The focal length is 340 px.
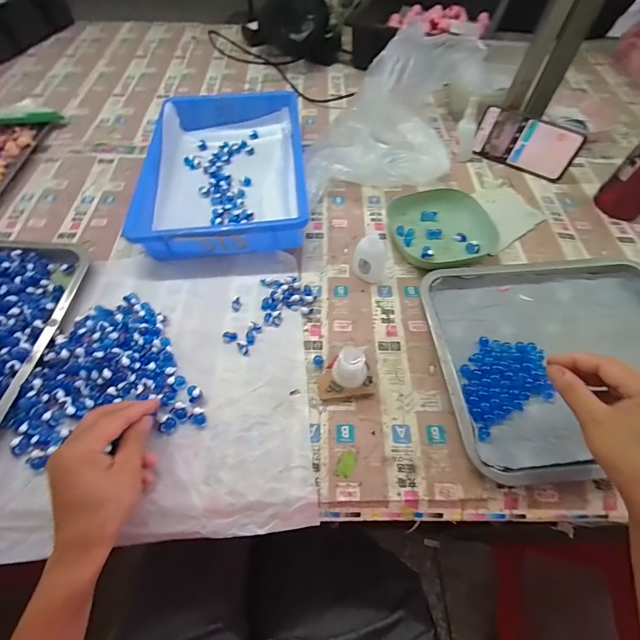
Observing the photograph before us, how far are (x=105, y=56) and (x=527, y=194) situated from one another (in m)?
0.992

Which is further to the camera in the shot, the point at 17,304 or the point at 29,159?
the point at 29,159

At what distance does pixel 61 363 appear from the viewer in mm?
394

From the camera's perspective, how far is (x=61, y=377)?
0.383 meters

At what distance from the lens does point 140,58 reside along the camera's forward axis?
82.6 cm

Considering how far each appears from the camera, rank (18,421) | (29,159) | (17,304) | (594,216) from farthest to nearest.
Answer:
(29,159), (594,216), (17,304), (18,421)

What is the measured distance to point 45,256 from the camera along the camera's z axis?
0.482m

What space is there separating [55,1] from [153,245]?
3.310 feet

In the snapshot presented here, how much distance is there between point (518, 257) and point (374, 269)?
0.223 meters

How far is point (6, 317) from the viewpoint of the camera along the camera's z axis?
1.363 feet

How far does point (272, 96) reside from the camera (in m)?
0.631

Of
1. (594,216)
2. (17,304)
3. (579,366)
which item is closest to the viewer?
(579,366)

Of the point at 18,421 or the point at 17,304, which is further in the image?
the point at 17,304

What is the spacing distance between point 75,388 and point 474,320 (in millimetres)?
480

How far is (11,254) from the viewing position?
46.9 centimetres

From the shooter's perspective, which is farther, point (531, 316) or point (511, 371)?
point (531, 316)

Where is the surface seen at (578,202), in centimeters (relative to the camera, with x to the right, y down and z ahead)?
(42.8, -19.4, 56.5)

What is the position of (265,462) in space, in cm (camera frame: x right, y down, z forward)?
(-5.6, 14.5, 34.6)

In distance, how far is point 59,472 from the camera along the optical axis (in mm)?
275

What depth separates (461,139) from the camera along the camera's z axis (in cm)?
59.4

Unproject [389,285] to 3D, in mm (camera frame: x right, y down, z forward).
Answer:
(97, -48, 473)

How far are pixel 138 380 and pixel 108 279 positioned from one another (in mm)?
176

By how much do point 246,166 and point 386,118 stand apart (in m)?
0.256
